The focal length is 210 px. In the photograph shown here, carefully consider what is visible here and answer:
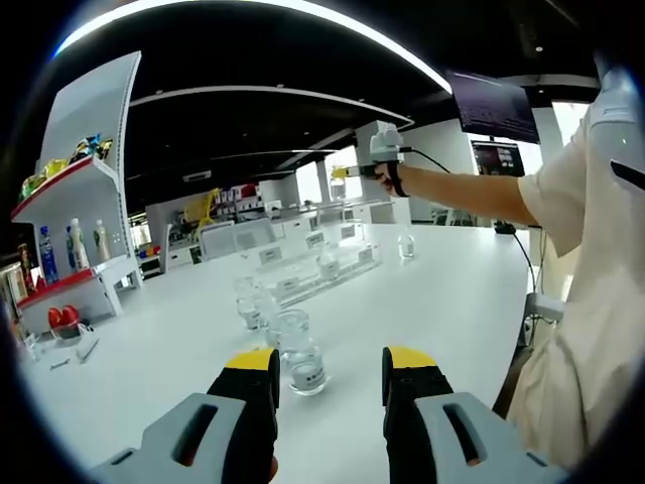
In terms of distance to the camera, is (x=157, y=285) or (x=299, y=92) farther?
(x=299, y=92)

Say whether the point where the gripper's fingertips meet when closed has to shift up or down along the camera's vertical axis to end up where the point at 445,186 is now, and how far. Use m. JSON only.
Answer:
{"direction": "up", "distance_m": 0.170}

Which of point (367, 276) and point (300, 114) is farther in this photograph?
point (300, 114)

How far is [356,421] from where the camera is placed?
0.15m

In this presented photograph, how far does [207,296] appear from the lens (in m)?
0.52

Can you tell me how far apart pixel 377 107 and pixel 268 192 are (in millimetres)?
3631

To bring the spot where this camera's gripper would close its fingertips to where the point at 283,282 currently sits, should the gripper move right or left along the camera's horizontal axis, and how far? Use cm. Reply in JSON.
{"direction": "left", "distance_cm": 8.8}

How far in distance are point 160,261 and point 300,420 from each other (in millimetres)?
1811

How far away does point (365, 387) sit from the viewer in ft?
0.62

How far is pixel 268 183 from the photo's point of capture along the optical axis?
5649 millimetres

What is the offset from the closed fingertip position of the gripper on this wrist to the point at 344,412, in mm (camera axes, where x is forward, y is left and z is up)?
(35, -17, -111)

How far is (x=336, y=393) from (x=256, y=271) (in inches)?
12.13

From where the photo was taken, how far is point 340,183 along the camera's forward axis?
551mm

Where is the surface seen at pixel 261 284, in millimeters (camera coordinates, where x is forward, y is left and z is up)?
(417, 139, -80)

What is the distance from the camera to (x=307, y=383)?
182mm

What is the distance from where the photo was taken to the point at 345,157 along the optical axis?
5160 mm

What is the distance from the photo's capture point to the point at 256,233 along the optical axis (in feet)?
4.10

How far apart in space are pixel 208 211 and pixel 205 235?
157.7 centimetres

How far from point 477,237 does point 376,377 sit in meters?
0.68

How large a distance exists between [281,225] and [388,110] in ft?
11.15

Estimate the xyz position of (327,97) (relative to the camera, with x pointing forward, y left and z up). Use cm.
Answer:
(287.5, 3.9, 242.4)

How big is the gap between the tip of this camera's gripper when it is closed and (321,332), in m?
0.20

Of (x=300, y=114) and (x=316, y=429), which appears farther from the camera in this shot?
(x=300, y=114)

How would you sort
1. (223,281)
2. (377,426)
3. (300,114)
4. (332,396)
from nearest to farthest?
1. (377,426)
2. (332,396)
3. (223,281)
4. (300,114)

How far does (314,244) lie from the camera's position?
1.660 feet

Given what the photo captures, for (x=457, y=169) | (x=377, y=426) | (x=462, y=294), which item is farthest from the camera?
(x=457, y=169)

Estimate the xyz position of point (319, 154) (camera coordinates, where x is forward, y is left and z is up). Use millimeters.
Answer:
(5261, 249, 2397)
